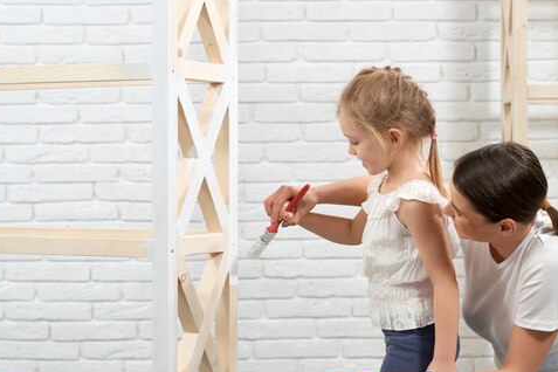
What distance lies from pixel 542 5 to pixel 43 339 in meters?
2.11

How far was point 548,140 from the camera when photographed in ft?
11.1

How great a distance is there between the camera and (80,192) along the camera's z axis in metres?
3.39

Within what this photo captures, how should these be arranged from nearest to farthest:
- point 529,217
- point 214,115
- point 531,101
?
1. point 529,217
2. point 214,115
3. point 531,101

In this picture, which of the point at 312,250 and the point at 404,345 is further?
the point at 312,250

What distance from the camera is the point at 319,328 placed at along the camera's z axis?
11.1 feet

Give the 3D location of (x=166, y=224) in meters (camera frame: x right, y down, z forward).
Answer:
(-0.25, 0.09, 2.17)

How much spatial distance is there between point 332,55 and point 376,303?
138cm

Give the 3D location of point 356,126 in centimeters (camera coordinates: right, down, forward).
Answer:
(17, -13, 218)

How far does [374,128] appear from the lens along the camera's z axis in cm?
215

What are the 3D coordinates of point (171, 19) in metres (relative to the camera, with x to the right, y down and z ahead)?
(-0.24, -0.38, 2.18)

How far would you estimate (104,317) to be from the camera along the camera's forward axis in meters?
3.40

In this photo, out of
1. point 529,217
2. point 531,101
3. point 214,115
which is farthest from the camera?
point 531,101

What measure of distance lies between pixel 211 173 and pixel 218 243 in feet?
0.61

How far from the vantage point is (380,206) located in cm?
219

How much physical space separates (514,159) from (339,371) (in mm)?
1585

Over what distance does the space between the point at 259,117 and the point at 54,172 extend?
2.46ft

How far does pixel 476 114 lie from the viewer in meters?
3.37

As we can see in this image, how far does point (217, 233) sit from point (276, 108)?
1008 millimetres

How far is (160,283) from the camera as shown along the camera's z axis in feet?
7.13

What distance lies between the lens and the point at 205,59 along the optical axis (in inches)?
133

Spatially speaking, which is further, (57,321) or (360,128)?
(57,321)
